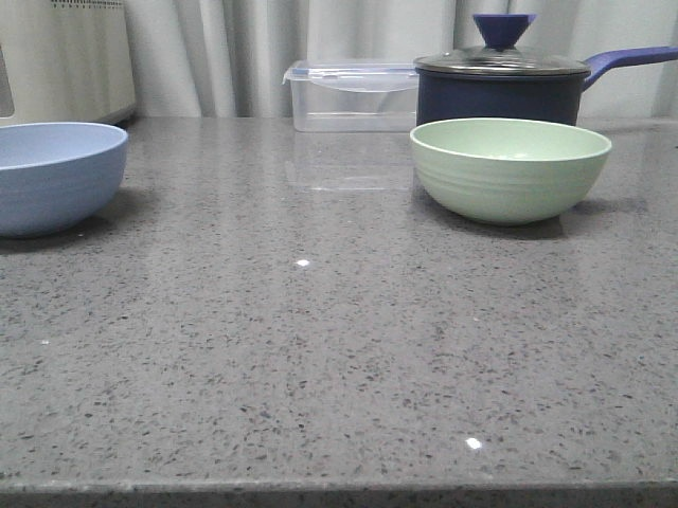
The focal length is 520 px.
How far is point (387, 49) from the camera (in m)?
0.754
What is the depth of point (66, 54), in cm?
51.7
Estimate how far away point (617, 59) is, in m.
0.573
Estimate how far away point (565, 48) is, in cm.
77.9
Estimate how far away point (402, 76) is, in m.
0.619
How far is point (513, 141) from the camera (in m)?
0.428
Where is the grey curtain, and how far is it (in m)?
(163, 57), 0.716 m
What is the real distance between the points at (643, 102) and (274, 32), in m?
0.538
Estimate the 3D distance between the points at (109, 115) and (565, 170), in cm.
51.0
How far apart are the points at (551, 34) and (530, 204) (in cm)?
53.2
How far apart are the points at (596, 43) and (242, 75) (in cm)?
53.7
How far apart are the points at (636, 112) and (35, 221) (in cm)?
78.2
